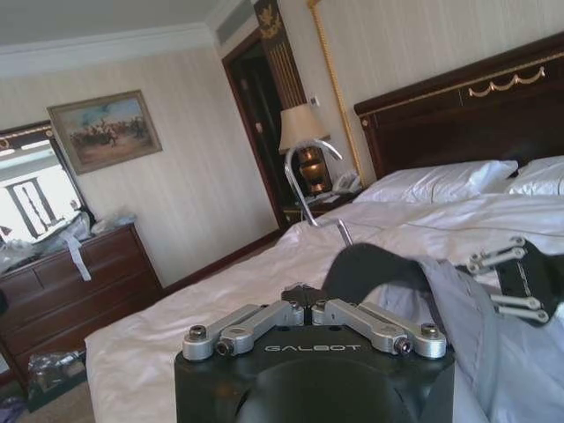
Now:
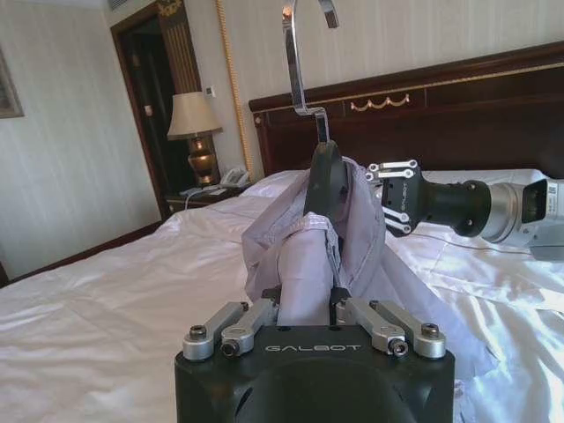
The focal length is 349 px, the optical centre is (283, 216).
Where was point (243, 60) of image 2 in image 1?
[345, 65]
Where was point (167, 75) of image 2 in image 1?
[273, 92]
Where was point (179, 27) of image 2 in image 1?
[280, 46]
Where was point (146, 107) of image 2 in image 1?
[257, 124]
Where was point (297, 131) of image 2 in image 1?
[408, 128]
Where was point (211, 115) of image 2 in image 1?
[318, 125]
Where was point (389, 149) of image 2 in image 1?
[523, 133]
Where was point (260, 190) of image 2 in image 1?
[374, 195]
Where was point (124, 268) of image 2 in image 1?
[254, 281]
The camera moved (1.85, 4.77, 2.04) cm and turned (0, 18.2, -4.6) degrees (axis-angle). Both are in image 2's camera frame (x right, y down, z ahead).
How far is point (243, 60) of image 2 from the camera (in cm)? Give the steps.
In image 1: (345, 65)
Lens distortion: small
Without the rotation = (345, 65) rotated by (0, -18.2, 4.6) degrees = (245, 68)
Parallax in y = 68 - 60 = 8 px, too small to triangulate
Depth by eye ≈ 253.4 cm
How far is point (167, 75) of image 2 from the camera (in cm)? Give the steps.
In image 1: (273, 92)
Lens distortion: small
Without the rotation = (273, 92) rotated by (0, -18.2, 4.6) degrees = (168, 80)
Parallax in y = 80 - 75 = 5 px, too small to triangulate
Depth by eye ≈ 366.1 cm
